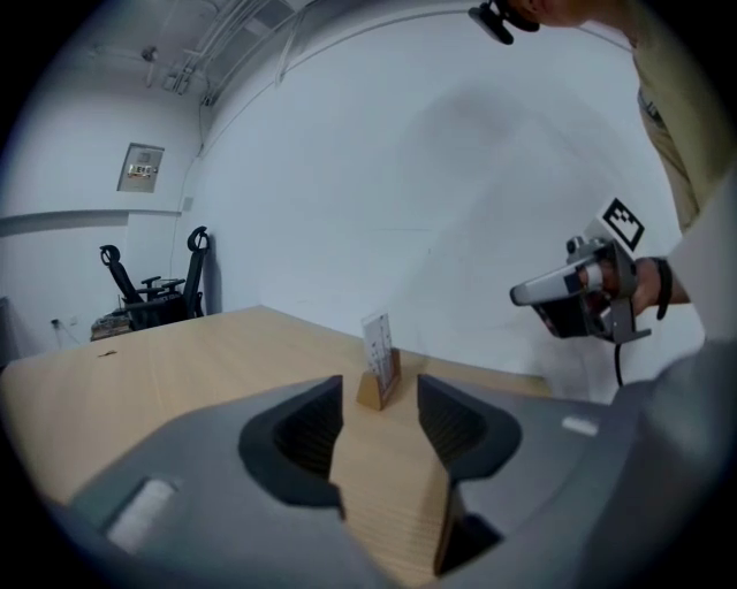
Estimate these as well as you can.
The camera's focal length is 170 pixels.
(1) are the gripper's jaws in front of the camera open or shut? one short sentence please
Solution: the jaws are open with a gap between them.
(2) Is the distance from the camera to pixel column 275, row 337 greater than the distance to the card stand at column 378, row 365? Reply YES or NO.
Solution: YES.
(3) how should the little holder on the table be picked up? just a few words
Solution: gently, by its base
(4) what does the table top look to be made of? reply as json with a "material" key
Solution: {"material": "wood"}
